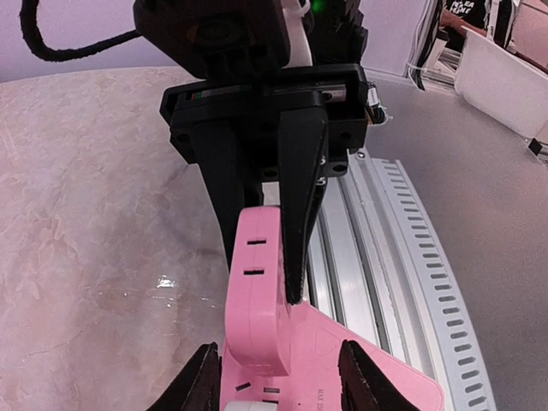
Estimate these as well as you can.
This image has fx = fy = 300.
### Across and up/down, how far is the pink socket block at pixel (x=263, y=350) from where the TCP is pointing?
Left by 0.5cm and up by 0.6cm.

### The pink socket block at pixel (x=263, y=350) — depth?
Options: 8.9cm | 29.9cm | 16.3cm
8.9cm

